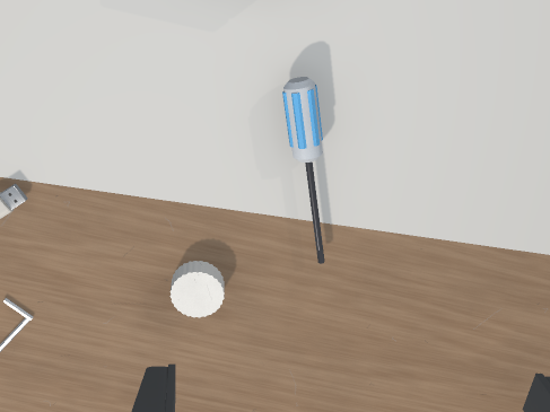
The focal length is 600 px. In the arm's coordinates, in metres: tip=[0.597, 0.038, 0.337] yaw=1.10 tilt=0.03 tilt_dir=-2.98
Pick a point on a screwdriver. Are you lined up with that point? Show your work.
Screwdriver: pixel (305, 138)
Going straight down, the gripper lands at: (261, 89)
Offset right in the picture ~ 0.025 m
Offset up in the picture ~ -0.023 m
Picture right, in the arm's axes = (cos(yaw), sin(yaw)) = (cos(1.10), sin(1.10)) = (0.454, 0.891)
Picture up, in the arm's axes = (-sin(yaw), cos(yaw)) = (-0.891, 0.454)
Move = offset right * picture right + offset up * picture up = 0.025 * (0.454, 0.891) + (-0.023) * (-0.891, 0.454) = (0.032, 0.012) m
Target = tip + move = (0.597, 0.038) + (0.032, 0.012) = (0.629, 0.050) m
Distance to move = sqrt(0.032**2 + 0.012**2) = 0.034 m
Lined up (within 0.02 m)? 0.034 >= 0.02, so no
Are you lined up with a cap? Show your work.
Cap: pixel (197, 289)
Going straight down, the gripper lands at: (261, 89)
Offset right in the picture ~ -0.034 m
Offset up in the picture ~ -0.128 m
Picture right, in the arm's axes = (cos(yaw), sin(yaw)) = (cos(1.10), sin(1.10)) = (0.454, 0.891)
Picture up, in the arm's axes = (-sin(yaw), cos(yaw)) = (-0.891, 0.454)
Move = offset right * picture right + offset up * picture up = -0.034 * (0.454, 0.891) + (-0.128) * (-0.891, 0.454) = (0.099, -0.088) m
Target = tip + move = (0.597, 0.038) + (0.099, -0.088) = (0.696, -0.050) m
Distance to move = sqrt(0.099**2 + (-0.088)**2) = 0.132 m
Lined up (within 0.02 m)? 0.132 >= 0.02, so no
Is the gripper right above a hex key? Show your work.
Hex key: pixel (11, 334)
Going straight down, the gripper lands at: (261, 89)
Offset right in the picture ~ -0.163 m
Offset up in the picture ~ -0.177 m
Picture right, in the arm's axes = (cos(yaw), sin(yaw)) = (cos(1.10), sin(1.10)) = (0.454, 0.891)
Picture up, in the arm's axes = (-sin(yaw), cos(yaw)) = (-0.891, 0.454)
Move = offset right * picture right + offset up * picture up = -0.163 * (0.454, 0.891) + (-0.177) * (-0.891, 0.454) = (0.084, -0.226) m
Target = tip + move = (0.597, 0.038) + (0.084, -0.226) = (0.681, -0.188) m
Distance to move = sqrt(0.084**2 + (-0.226)**2) = 0.241 m
Lined up (within 0.02 m)? 0.241 >= 0.02, so no
